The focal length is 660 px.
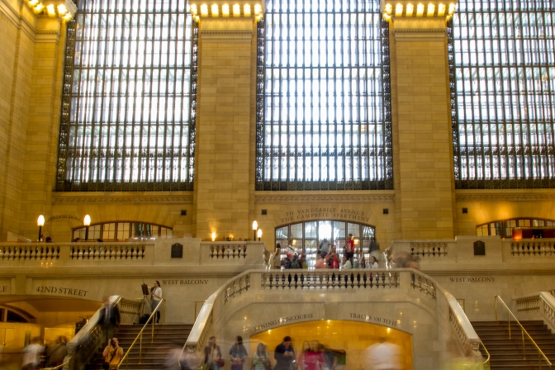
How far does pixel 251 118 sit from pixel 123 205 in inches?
275

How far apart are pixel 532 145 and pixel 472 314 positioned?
1269 cm

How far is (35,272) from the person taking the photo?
70.6ft

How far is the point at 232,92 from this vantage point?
30.5 meters

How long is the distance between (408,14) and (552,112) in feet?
27.0

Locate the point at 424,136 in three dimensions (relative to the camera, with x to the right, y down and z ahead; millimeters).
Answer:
(6631, -2175, 29490)

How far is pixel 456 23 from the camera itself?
3163cm

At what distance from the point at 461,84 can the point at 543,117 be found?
4.13 m

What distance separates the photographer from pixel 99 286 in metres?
21.5

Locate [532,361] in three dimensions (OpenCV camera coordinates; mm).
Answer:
(6459, 4474, 16277)

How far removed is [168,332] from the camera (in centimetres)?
1861

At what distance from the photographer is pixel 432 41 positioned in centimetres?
3042

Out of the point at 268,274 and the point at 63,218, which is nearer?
the point at 268,274

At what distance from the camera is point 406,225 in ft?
93.9

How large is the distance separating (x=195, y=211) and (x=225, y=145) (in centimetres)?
322

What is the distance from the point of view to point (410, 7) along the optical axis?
100 ft

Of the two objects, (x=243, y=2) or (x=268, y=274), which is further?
(x=243, y=2)

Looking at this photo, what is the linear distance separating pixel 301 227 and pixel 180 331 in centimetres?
1212

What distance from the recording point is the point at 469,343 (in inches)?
552

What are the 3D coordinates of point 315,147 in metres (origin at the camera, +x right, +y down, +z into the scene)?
(1.76, -1.74, 30.85)
